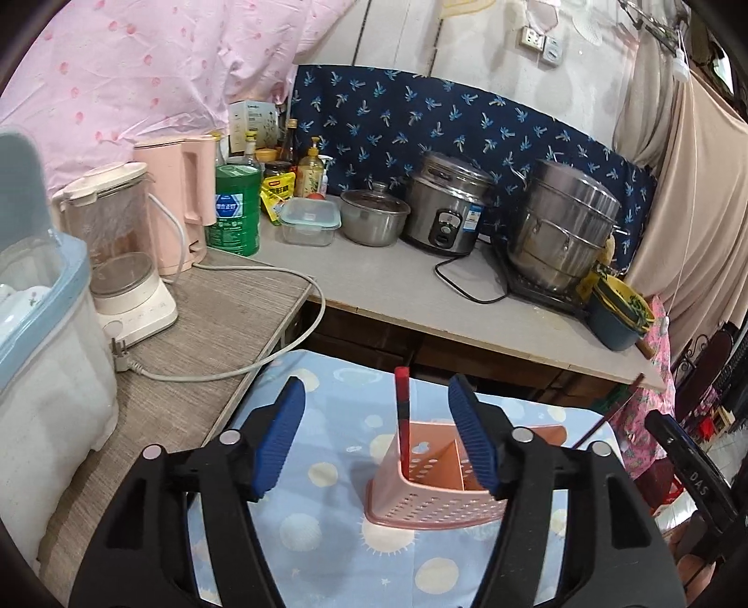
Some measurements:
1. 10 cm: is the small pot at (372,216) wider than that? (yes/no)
Yes
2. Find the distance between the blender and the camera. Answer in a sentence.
The blender has a depth from the camera of 29.8 cm.
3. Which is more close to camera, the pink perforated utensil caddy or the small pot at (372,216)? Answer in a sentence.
Measured from the camera, the closer of the pink perforated utensil caddy and the small pot at (372,216) is the pink perforated utensil caddy.
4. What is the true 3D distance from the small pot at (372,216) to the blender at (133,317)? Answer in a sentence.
The segment joining the small pot at (372,216) and the blender at (133,317) has a length of 56.5 cm.
